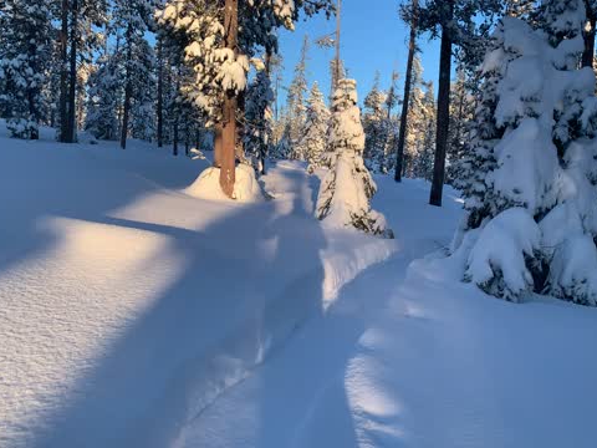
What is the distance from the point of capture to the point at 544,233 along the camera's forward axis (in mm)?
8793

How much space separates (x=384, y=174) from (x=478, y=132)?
18.6 metres

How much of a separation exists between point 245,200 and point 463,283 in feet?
23.6

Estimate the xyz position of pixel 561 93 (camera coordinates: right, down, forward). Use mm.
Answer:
(5077, -2508, 9192)

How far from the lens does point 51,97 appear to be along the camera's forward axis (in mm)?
45937

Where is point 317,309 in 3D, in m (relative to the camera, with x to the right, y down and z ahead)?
(0.28, 1.25, 7.06)

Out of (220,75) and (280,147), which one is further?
(280,147)

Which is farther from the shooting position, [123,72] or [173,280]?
[123,72]

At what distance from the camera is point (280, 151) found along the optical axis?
176 feet

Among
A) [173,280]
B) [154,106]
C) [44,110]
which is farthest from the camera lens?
[154,106]

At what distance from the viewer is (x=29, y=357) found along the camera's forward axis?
3.67 metres

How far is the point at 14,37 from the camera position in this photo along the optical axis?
26.8 m

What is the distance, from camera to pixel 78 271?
5.41m

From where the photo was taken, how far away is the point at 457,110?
191 feet

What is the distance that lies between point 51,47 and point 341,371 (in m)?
30.9

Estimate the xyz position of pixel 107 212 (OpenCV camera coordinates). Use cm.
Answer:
(-365, -23, 922)

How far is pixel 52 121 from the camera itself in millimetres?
54430

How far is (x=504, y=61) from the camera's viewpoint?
960 cm

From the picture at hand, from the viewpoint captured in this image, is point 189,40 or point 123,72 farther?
point 123,72

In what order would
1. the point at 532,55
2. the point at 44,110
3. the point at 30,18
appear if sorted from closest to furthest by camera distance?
the point at 532,55 → the point at 30,18 → the point at 44,110

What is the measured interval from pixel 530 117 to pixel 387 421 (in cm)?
731

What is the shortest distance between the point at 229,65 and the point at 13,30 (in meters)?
21.1

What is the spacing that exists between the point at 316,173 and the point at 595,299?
18.1 meters
